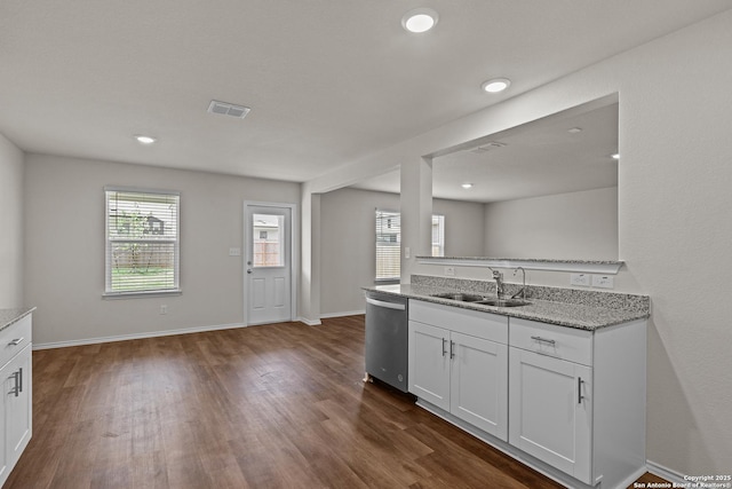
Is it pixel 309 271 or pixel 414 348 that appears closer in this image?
pixel 414 348

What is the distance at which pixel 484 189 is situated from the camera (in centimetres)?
743

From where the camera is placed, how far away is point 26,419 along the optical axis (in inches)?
91.3

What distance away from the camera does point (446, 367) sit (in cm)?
274

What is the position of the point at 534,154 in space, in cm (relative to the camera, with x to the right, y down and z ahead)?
(212, -114, 477)

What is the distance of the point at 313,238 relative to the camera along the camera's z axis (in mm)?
6324

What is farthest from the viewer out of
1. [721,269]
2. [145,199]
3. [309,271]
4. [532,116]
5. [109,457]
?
[309,271]

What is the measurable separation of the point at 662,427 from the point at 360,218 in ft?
18.7

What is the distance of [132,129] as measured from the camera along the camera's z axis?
377 centimetres

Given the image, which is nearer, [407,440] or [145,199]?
[407,440]

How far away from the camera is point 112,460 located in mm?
2289

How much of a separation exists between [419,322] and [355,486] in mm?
1278

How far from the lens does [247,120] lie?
138 inches

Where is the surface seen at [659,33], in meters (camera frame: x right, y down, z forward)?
(1.62, -1.16, 2.10)

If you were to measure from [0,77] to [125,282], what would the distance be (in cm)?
321

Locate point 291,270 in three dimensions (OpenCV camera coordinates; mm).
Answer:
(-1300, 456, 6586)

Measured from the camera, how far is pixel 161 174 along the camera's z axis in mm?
5457

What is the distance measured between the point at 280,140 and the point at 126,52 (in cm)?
190

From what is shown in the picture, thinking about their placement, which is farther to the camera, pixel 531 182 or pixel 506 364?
pixel 531 182

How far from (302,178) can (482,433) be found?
185 inches

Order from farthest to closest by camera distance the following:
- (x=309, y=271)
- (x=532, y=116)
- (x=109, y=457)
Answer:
(x=309, y=271)
(x=532, y=116)
(x=109, y=457)

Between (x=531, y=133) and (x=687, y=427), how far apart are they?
9.55 ft

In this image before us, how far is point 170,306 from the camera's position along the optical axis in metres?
5.54
